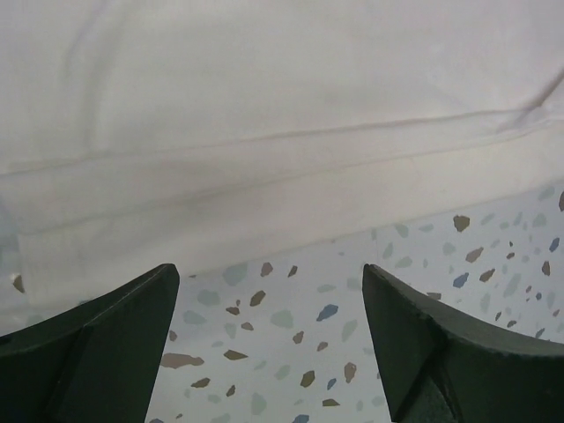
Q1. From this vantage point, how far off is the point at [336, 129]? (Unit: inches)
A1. 9.4 inches.

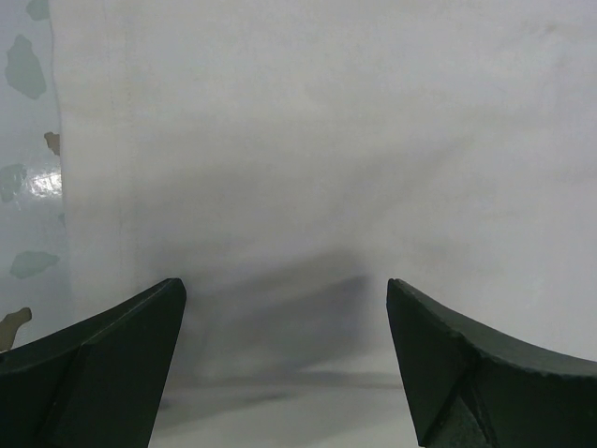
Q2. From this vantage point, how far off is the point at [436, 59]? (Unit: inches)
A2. 6.4 inches.

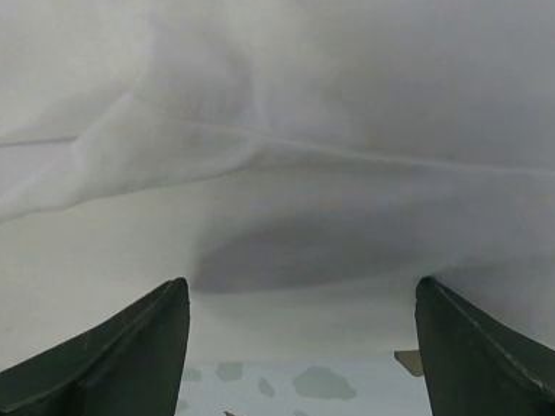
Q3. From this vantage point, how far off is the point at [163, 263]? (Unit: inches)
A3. 6.5 inches.

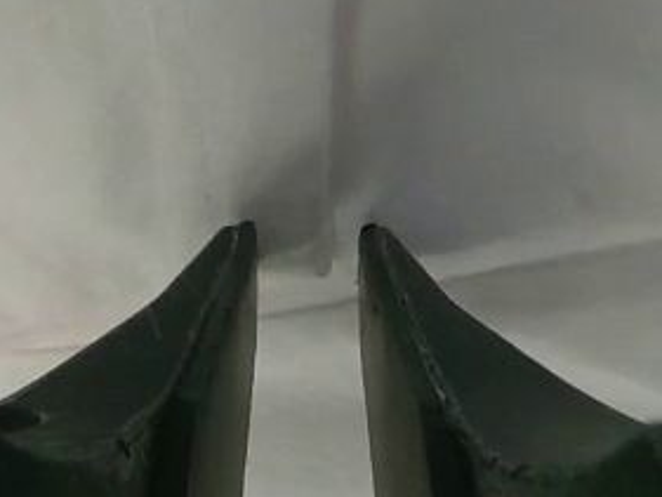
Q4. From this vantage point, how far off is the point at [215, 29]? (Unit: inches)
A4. 5.0 inches.

